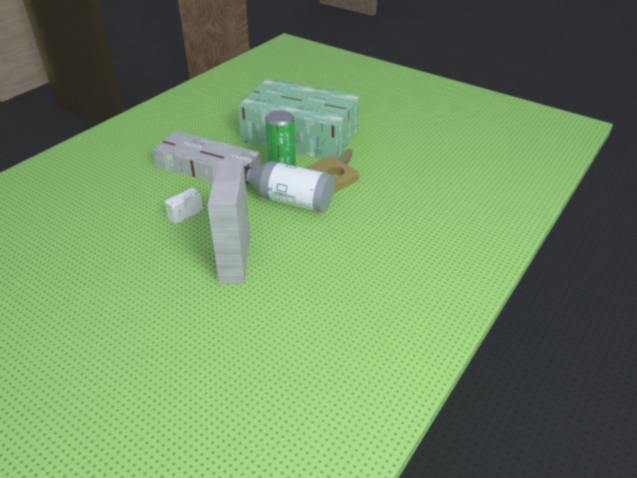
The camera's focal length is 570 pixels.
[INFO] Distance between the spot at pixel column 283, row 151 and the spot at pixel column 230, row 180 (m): 0.24 m
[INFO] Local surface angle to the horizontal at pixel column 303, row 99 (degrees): 0 deg
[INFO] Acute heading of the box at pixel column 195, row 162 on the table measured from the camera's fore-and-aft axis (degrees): 66 deg
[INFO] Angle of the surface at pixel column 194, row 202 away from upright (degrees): 1 deg
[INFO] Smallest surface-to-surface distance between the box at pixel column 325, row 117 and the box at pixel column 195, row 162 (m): 0.08 m
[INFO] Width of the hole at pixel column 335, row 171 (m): 0.03 m
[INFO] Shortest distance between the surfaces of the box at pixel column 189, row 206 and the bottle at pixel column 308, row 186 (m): 0.08 m
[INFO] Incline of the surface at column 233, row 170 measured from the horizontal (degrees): 0 deg
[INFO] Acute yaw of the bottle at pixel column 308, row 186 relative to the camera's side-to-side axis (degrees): 22 deg
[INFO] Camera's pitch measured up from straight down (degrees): 50 deg
